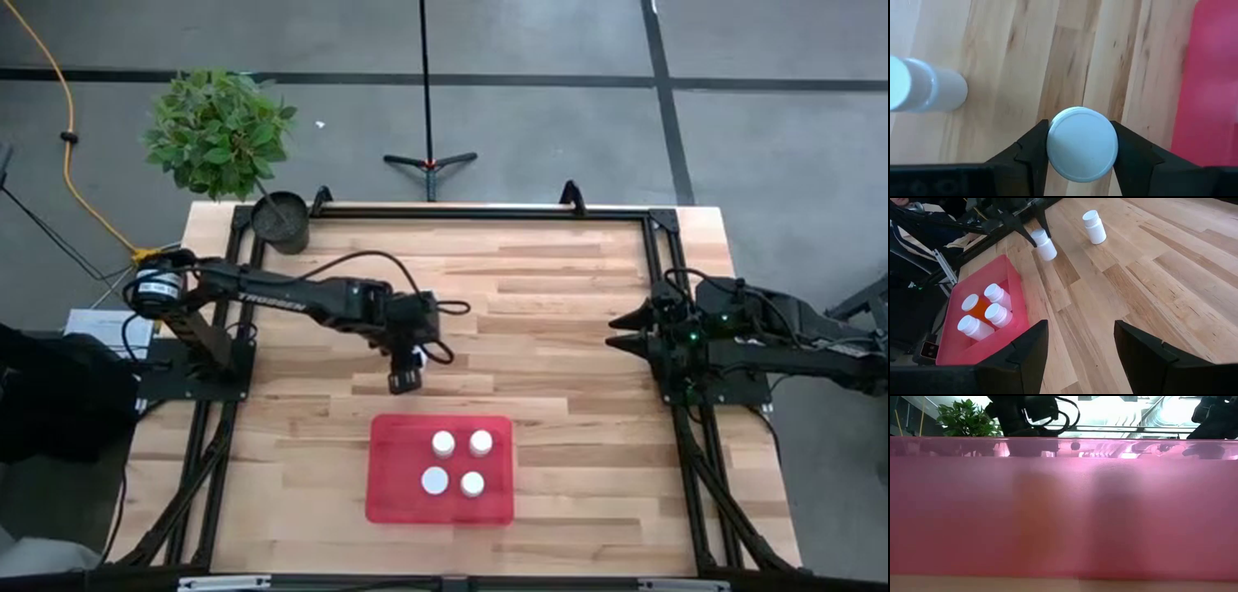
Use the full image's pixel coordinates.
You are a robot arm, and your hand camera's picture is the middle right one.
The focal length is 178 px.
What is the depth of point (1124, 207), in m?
0.484
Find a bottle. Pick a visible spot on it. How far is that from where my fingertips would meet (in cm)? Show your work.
Where the fingertips would meet: at (1083, 326), depth ~ 10.9 cm
Bottle: at (1045, 247), depth ~ 41.5 cm
Ahead = object depth - fingertip depth = 41.5 - 10.9 = 30.6 cm
Right of the fingertips ~ -5.9 cm
Down from the fingertips ~ -13.3 cm
Total distance = sqrt(ahead**2 + right**2 + down**2) = sqrt(30.6**2 + (-5.9)**2 + (-13.3)**2) = 33.9 cm
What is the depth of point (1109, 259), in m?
0.393
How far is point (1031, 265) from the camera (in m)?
0.518
